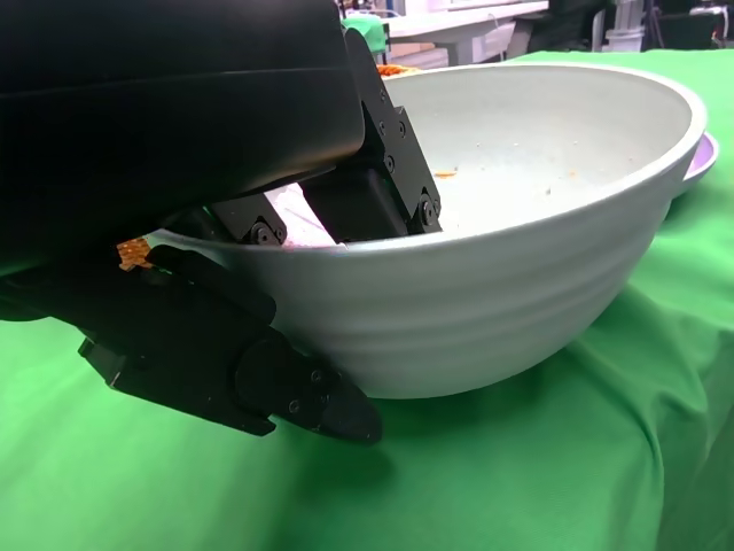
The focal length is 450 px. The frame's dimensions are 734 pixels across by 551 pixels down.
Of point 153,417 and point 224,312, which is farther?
point 153,417

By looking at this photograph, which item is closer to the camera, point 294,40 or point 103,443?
point 294,40

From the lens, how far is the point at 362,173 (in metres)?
0.133

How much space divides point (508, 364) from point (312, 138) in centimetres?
9.5

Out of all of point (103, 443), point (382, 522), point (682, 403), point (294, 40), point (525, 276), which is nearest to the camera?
point (294, 40)

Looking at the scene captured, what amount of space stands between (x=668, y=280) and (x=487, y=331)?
5.53 inches

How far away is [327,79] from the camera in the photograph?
3.69 inches

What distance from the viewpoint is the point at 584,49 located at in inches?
76.40

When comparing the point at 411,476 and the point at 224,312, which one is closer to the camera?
the point at 224,312

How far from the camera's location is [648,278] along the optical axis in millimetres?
212

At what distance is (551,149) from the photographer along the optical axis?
0.244 m

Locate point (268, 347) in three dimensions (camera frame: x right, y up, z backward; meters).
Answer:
(-0.026, -0.017, -0.109)

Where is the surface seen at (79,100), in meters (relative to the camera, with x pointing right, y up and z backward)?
(-0.041, 0.024, -0.062)

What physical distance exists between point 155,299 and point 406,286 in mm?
55

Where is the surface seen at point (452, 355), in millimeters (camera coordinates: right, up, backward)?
(21, -21, -123)

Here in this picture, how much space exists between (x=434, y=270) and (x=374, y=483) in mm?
83

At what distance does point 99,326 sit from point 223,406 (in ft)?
0.107

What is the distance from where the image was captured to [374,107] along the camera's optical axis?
12.9cm

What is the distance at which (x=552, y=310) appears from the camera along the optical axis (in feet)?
0.392

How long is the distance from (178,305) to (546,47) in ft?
6.871

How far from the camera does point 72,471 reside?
0.170 meters

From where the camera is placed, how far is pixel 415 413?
6.73 inches

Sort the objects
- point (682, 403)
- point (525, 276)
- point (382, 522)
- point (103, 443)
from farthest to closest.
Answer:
point (103, 443), point (682, 403), point (382, 522), point (525, 276)
